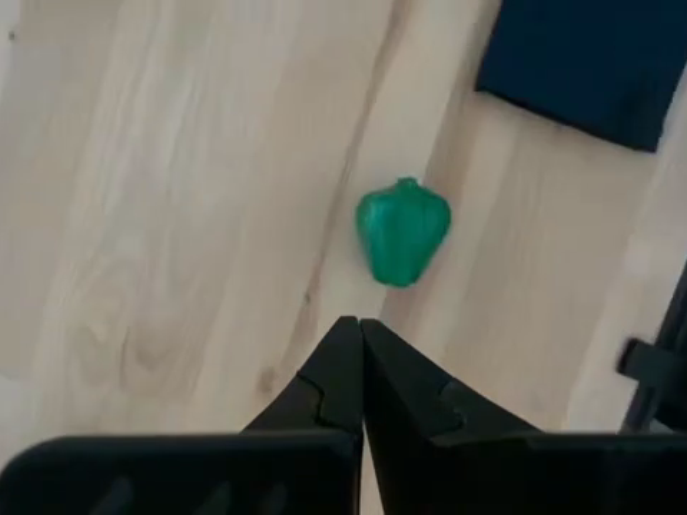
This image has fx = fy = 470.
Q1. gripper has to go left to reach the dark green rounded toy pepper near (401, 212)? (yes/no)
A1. no

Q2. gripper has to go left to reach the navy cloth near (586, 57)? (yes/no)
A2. no

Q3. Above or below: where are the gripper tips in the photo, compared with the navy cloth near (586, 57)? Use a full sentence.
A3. In the photo, the gripper tips are below the navy cloth near (586, 57).

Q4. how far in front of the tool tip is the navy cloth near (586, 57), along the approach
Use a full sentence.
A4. The remaining forward travel before the fingers are even with the navy cloth near (586, 57) is 19.3 centimetres.

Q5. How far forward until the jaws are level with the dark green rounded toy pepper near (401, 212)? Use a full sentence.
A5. The dark green rounded toy pepper near (401, 212) lies ahead of the gripper tips, along the gripper axis, by 15.0 centimetres.

